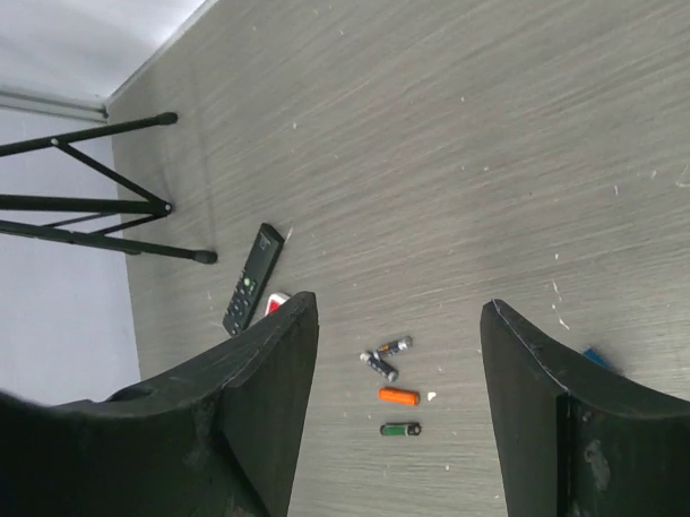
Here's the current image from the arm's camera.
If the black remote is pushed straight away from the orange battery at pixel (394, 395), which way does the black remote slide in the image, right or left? Left.
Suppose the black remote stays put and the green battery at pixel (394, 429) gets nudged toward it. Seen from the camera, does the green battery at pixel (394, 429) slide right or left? Left.
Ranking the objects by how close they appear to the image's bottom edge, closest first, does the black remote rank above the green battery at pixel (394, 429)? No.
